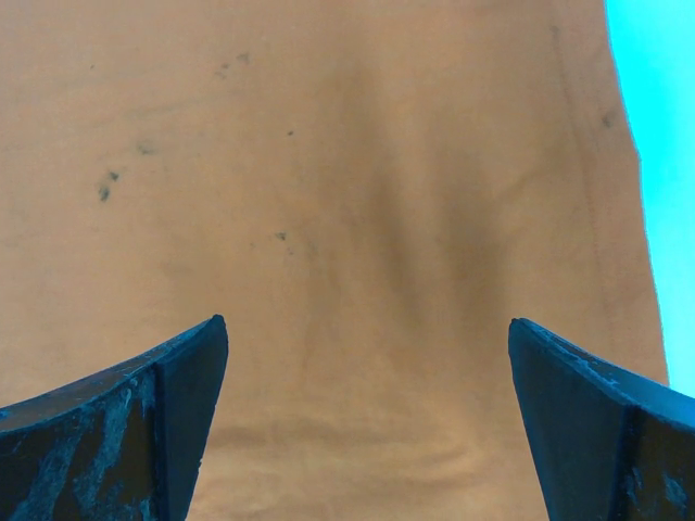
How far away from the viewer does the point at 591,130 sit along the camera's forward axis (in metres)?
0.184

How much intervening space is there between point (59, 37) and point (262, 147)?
0.391 feet

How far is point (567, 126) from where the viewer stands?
18.6 cm

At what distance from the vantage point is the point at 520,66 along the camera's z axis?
189 millimetres

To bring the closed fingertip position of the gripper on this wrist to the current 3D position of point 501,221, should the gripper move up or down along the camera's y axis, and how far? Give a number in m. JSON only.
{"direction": "up", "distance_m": 0.038}

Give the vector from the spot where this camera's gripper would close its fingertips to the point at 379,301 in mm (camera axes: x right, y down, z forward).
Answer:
(8, -3, 62)

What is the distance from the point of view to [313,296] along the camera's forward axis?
218 millimetres

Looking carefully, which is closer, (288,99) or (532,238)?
(532,238)

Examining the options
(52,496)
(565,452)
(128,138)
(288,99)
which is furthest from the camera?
(128,138)

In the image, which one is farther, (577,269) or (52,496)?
(577,269)

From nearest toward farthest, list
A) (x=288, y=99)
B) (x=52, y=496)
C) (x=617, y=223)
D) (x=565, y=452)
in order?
(x=52, y=496)
(x=565, y=452)
(x=617, y=223)
(x=288, y=99)

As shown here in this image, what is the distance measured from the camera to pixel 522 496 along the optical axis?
202 millimetres

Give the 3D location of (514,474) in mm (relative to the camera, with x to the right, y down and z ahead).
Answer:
(74, 95, 202)

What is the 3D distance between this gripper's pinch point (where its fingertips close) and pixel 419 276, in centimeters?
6.4

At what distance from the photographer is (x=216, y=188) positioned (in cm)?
22.5

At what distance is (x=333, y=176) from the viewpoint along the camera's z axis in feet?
0.694

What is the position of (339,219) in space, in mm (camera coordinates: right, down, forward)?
(-3, -18, 212)

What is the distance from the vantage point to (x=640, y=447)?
0.240ft

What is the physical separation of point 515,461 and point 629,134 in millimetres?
147

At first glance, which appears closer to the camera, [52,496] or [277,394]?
[52,496]

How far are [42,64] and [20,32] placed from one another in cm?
2.0

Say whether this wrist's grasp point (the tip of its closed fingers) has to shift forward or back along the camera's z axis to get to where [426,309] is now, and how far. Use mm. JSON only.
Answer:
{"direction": "forward", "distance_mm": 57}

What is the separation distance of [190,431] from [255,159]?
134 millimetres

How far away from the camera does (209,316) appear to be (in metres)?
0.231

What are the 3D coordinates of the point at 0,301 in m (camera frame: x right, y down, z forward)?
(-0.184, 0.022, 0.259)

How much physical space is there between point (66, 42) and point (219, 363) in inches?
7.64

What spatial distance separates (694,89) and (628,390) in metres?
0.152
